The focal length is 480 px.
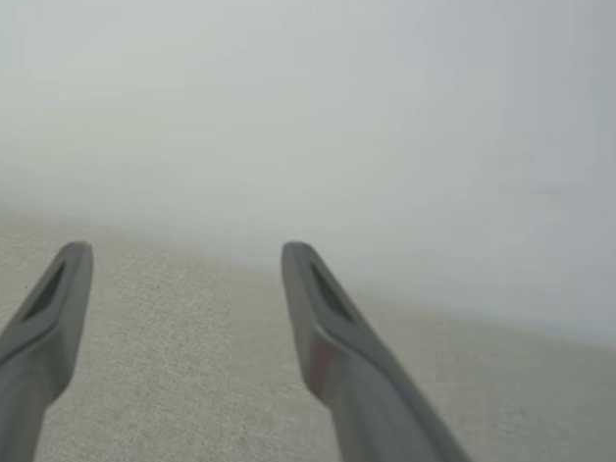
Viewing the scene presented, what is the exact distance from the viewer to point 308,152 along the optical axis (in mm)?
546

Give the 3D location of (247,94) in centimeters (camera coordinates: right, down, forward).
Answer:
(-6.5, -14.9, 52.4)

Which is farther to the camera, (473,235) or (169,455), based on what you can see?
(473,235)

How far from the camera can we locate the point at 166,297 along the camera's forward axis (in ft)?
1.28

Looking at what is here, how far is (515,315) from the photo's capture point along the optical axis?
603mm

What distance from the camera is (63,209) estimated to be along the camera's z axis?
0.64 metres

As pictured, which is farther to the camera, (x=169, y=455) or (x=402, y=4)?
(x=402, y=4)

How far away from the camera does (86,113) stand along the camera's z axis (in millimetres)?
562

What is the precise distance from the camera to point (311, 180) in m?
0.56

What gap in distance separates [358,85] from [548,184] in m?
0.20

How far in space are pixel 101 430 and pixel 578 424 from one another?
308 mm

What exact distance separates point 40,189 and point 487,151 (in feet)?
1.84

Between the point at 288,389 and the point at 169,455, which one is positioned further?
the point at 288,389

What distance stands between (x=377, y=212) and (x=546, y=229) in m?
0.16

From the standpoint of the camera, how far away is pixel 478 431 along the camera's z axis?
1.097 ft

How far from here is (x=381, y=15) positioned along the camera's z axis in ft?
1.55

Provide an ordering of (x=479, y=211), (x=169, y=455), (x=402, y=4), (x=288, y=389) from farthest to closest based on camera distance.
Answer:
1. (x=479, y=211)
2. (x=402, y=4)
3. (x=288, y=389)
4. (x=169, y=455)

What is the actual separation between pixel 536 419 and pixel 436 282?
25.5cm

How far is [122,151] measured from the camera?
58.0 cm

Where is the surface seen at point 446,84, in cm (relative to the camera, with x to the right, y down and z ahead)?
(12.6, -13.8, 49.5)

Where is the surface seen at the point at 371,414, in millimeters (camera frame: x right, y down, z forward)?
(9, 27, 74)

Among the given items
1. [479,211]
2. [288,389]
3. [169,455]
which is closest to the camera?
[169,455]

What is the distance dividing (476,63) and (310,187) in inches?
7.78
